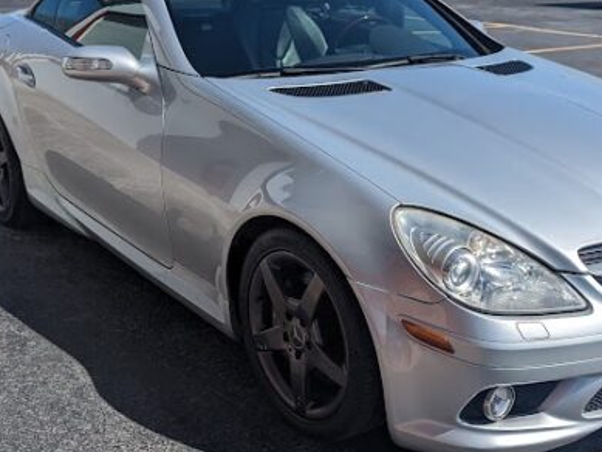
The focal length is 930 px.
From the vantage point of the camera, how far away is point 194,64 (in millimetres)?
3478

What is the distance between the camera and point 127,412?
326 centimetres

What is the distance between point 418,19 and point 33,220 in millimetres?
2282

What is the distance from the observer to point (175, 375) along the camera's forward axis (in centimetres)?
350

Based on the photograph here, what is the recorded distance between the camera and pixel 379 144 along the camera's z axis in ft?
9.33

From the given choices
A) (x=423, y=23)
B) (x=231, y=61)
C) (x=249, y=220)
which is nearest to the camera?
(x=249, y=220)

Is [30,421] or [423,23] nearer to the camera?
[30,421]

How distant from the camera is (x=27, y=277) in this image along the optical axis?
448 cm

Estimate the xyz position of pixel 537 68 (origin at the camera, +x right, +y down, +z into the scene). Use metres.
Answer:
(1.00, -0.67, 3.89)

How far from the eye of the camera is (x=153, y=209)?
354 cm

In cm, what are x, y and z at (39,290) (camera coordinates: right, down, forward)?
(-116, 29, 433)

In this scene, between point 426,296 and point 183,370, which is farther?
point 183,370

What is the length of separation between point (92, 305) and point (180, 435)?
1216mm

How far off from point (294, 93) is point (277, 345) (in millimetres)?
875

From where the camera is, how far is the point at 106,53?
3.59m

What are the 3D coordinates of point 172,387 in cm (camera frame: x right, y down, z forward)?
(-45, 58, 341)

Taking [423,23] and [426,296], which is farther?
[423,23]

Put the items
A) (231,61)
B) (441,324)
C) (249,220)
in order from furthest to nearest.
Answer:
1. (231,61)
2. (249,220)
3. (441,324)

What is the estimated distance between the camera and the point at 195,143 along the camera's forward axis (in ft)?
10.8

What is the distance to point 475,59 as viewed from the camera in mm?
3934

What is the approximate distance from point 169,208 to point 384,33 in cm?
122

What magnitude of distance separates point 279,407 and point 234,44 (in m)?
1.40

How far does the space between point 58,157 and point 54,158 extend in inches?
1.8
